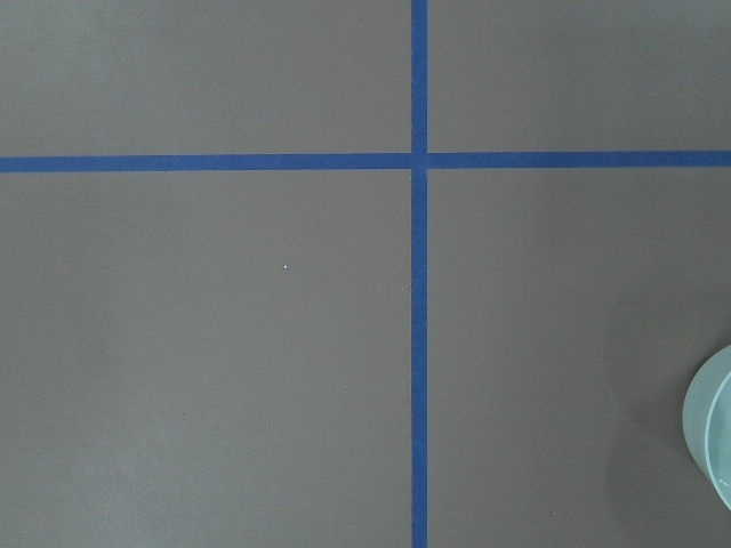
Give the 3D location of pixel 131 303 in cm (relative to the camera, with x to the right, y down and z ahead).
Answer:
(-15.3, 1.8, 34.8)

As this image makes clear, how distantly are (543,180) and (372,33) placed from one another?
0.142 meters

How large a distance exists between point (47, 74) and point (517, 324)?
345 mm

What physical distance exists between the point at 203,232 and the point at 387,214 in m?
0.120

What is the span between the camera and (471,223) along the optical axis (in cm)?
33.7

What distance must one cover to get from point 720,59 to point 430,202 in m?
0.200

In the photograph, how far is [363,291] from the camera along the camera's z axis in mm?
342

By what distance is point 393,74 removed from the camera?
0.335 meters

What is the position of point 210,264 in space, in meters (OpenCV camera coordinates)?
(-0.101, -0.008, 0.345)

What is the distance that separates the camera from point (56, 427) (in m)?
0.353

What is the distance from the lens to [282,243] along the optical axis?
0.342 m

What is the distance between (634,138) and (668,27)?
71mm

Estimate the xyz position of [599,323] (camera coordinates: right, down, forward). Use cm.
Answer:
(14.8, 3.0, 33.7)

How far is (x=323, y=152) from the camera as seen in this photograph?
339 millimetres

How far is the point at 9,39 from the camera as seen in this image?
343 millimetres

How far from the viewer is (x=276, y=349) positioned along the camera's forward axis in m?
0.345

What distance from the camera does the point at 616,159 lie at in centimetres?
33.2
